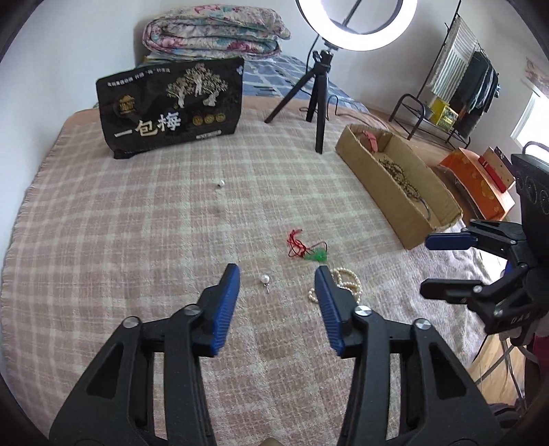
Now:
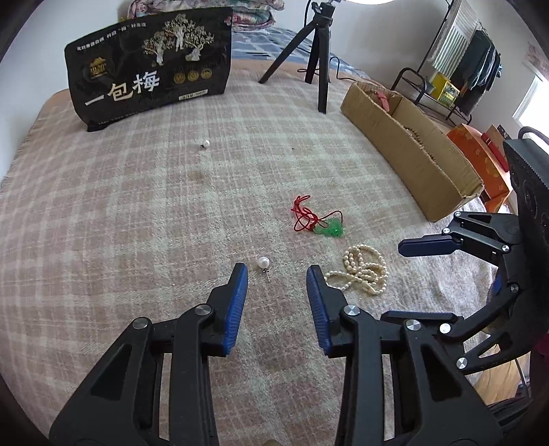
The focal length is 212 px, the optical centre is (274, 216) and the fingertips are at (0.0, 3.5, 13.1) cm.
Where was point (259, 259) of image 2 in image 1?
[262, 276]
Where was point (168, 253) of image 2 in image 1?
[194, 269]
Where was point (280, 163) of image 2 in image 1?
[280, 202]
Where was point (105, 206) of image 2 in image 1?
[139, 229]
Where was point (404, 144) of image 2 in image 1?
[385, 184]
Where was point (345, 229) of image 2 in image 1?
[328, 255]
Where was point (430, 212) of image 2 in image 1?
[407, 240]
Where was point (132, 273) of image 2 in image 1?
[165, 283]
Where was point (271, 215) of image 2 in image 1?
[272, 244]
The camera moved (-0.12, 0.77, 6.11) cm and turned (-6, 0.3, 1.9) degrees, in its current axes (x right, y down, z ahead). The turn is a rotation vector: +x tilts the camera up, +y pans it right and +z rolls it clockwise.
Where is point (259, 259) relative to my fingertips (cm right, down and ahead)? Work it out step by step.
In image 1: (262, 276)
Lens distortion: small
With the camera's turn undone = (262, 276) rotated by (6, -0.3, -1.9) degrees = (263, 253)
Shift in y = 253 - 259 = -6 px, too small to triangulate
Estimated depth: about 15.9 cm
Right of the camera = (x - centre x) * depth / focal length = (259 - 274) * 15.9 / 212 = -1.1 cm
Down from the camera = (y - centre y) * depth / focal length = (259 - 216) * 15.9 / 212 = 3.2 cm
Offset = (right, down, depth) - fingertips = (-1.1, 3.2, 15.9) - (0.0, 3.5, 13.1) = (-1.1, -0.3, 2.8) cm
Between the fingers? no
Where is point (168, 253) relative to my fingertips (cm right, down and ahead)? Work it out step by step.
In image 1: (194, 269)
Lens distortion: too large to triangulate
Estimated depth: about 14.7 cm
Right of the camera: about -8.2 cm
Down from the camera: about 2.9 cm
Offset = (right, down, depth) - fingertips = (-8.2, 2.9, 14.7) - (0.0, 3.5, 13.1) = (-8.2, -0.6, 1.6) cm
Between the fingers? no
